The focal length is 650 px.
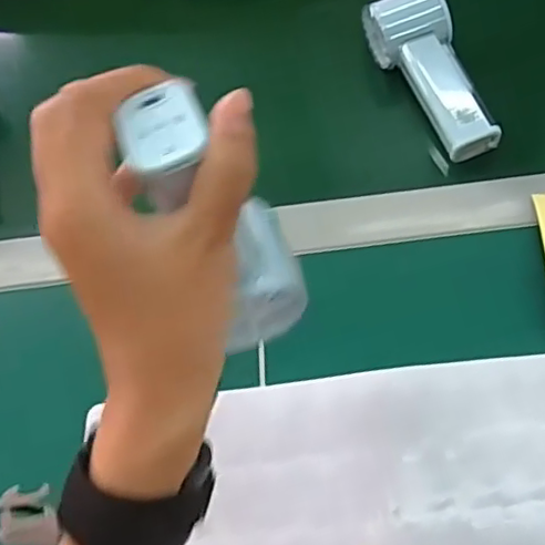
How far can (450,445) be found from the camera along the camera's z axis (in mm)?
376

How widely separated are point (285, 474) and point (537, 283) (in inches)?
7.83

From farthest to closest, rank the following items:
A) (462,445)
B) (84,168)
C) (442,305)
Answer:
(442,305), (462,445), (84,168)

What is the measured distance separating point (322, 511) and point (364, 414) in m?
0.057

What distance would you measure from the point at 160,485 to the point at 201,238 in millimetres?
95

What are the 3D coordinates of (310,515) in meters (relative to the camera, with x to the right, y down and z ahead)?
(0.023, 0.136, 0.383)

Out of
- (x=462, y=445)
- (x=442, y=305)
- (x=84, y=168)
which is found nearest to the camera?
(x=84, y=168)

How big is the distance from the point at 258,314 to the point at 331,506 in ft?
0.430

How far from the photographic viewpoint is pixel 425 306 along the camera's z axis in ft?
1.424

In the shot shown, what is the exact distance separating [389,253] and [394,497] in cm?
15.7

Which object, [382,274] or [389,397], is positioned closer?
[389,397]

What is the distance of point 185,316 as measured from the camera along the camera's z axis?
0.247 m

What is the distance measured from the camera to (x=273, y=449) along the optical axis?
398mm

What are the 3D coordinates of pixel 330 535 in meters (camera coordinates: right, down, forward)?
(0.034, 0.145, 0.377)

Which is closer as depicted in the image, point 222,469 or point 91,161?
point 91,161

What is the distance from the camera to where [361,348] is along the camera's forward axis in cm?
44.6

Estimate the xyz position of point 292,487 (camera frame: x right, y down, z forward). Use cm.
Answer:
(1.4, 12.3, 38.9)

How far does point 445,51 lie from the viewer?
1.560ft

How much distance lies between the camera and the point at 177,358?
249mm

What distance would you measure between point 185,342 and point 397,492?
0.190m

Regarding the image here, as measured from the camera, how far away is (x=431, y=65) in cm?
47.6

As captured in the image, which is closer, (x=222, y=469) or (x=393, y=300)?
(x=222, y=469)

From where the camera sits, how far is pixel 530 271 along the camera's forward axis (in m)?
0.414
